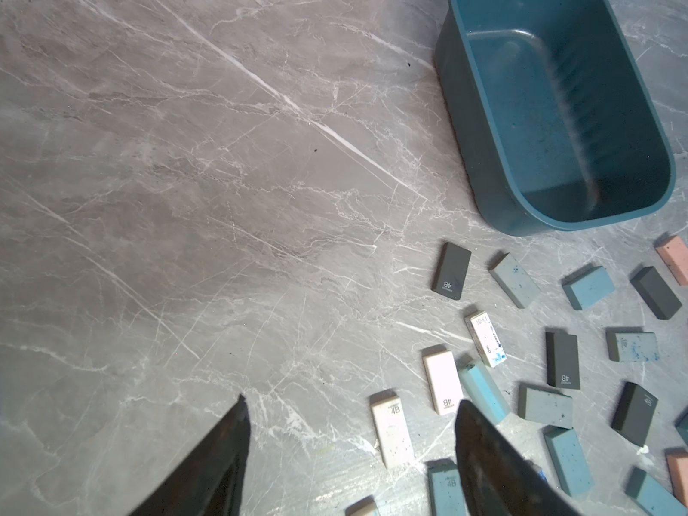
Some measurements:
Of the small white eraser at x=440, y=364 and the dark grey eraser at x=649, y=284, which is closer to the fingertips on the gripper? Format: JSON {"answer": "small white eraser"}
On the image's horizontal axis, does the small white eraser at x=440, y=364 fall left or right of the light blue eraser at x=589, y=287? Format: JSON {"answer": "left"}
Would advancing the gripper 100 mm along its pointing direction carry the fingertips beyond the point level with the light blue eraser at x=589, y=287? Format: JSON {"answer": false}
